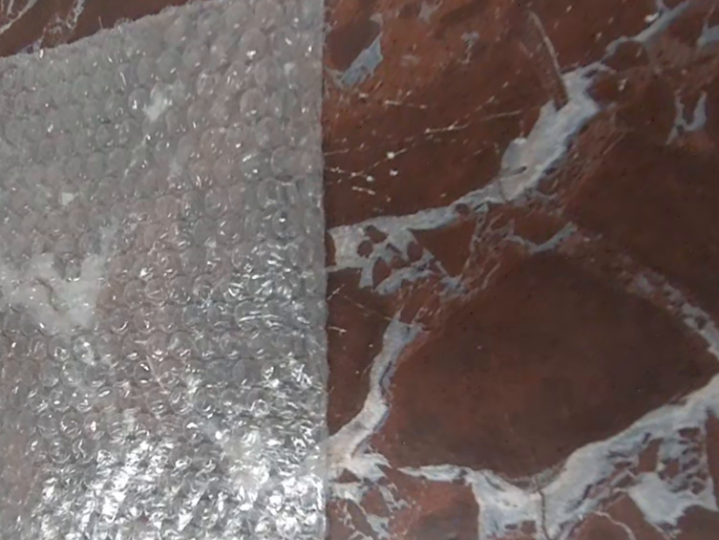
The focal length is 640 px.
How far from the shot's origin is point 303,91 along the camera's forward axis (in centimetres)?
22.7

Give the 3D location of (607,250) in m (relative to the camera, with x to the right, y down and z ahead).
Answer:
(0.067, -0.003, 0.202)

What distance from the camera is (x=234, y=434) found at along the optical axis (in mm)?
218

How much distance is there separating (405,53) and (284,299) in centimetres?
8.2

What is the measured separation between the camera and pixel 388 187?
217 mm

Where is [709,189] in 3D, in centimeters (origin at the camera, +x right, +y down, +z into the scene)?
(9.0, -1.8, 19.9)

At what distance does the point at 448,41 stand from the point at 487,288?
7.2 centimetres

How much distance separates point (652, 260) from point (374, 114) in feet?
0.29

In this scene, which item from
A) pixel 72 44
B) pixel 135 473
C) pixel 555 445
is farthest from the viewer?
pixel 72 44

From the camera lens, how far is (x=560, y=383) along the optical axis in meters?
0.20

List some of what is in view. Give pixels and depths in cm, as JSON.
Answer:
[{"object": "red-brown marble tabletop", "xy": [718, 270], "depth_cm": 19.5}]

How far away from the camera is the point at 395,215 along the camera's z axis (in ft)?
0.71

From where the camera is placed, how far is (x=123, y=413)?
0.751 ft

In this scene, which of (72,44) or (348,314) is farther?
(72,44)

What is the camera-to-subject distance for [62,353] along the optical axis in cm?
23.7

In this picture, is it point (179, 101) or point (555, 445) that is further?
point (179, 101)

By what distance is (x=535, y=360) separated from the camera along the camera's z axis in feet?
0.66

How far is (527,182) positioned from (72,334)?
169 millimetres
